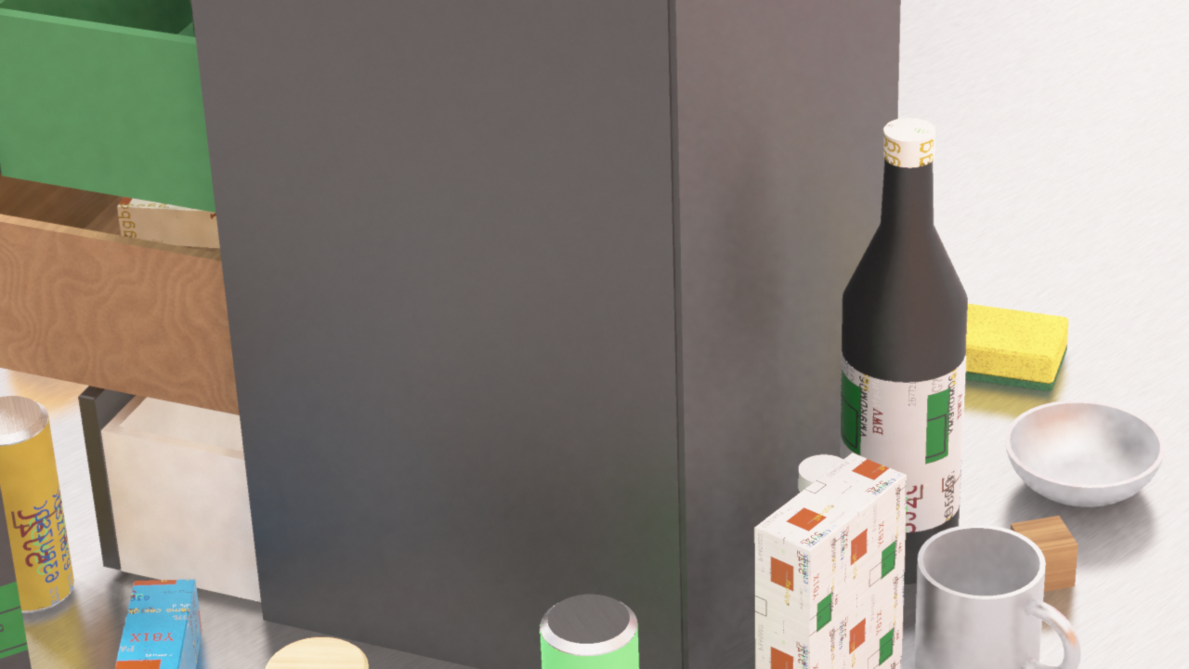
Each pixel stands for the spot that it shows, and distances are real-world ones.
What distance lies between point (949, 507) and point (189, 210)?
0.532m

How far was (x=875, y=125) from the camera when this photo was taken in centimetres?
187.3

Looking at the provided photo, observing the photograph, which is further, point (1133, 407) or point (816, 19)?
point (1133, 407)

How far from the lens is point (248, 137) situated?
5.268ft

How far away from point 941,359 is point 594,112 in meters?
0.325

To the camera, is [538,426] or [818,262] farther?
[818,262]

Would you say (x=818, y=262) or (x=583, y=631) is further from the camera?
(x=818, y=262)

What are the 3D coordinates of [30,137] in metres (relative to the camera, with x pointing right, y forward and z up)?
(-0.330, 1.680, 0.116)

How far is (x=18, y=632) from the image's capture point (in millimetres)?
1679

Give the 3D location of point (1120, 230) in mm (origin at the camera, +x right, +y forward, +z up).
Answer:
(399, 2178, 79)

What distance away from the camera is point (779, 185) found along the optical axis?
1.690m

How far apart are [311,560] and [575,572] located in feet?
0.585

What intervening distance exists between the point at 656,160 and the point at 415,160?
0.143 metres

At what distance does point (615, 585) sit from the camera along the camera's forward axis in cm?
166.9

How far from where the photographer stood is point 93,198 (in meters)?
1.933

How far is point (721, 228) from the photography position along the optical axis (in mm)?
1597

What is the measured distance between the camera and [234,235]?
164.5 cm
